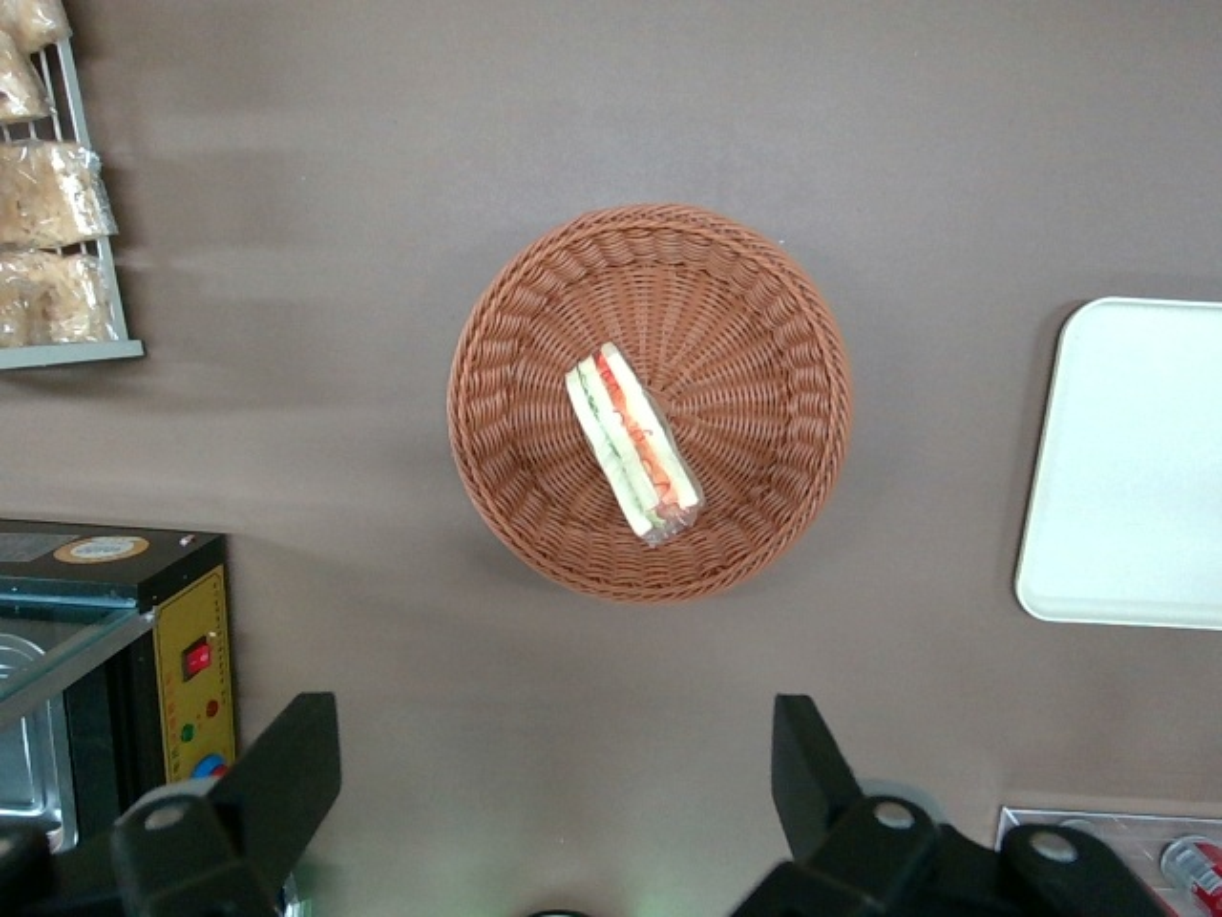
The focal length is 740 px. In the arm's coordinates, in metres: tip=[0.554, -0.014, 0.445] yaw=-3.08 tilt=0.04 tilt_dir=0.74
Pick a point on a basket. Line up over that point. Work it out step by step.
Basket: at (764, 323)
Going straight down, the gripper lands at: (611, 446)
Error right in the image ≈ 0.114 m
Error up in the image ≈ 0.081 m
Image right, in the arm's axes = (cos(yaw), sin(yaw)) = (cos(-3.08), sin(-3.08)) = (-0.998, -0.062)
Image up, in the arm's axes = (-sin(yaw), cos(yaw)) = (0.062, -0.998)
Move = error right × image right + error up × image up = 0.114 × (-0.998, -0.062) + 0.081 × (0.062, -0.998) = (-0.109, -0.088) m
Goal = tip + move = (0.554, -0.014) + (-0.109, -0.088) = (0.445, -0.102) m
Length of the move = √((-0.109)² + (-0.088)²) = 0.140 m
Lined up before moving (within 0.02 m)? 0.140 ≥ 0.02, so no
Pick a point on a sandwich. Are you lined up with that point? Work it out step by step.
Sandwich: at (634, 442)
Going straight down, the gripper lands at: (611, 446)
Error right in the image ≈ 0.015 m
Error up in the image ≈ 0.003 m
Image right, in the arm's axes = (cos(yaw), sin(yaw)) = (cos(-3.08), sin(-3.08)) = (-0.998, -0.062)
Image up, in the arm's axes = (-sin(yaw), cos(yaw)) = (0.062, -0.998)
Move = error right × image right + error up × image up = 0.015 × (-0.998, -0.062) + 0.003 × (0.062, -0.998) = (-0.015, -0.004) m
Goal = tip + move = (0.554, -0.014) + (-0.015, -0.004) = (0.539, -0.018) m
Length of the move = √((-0.015)² + (-0.004)²) = 0.016 m
Lined up (within 0.02 m)? 0.016 < 0.02, so yes
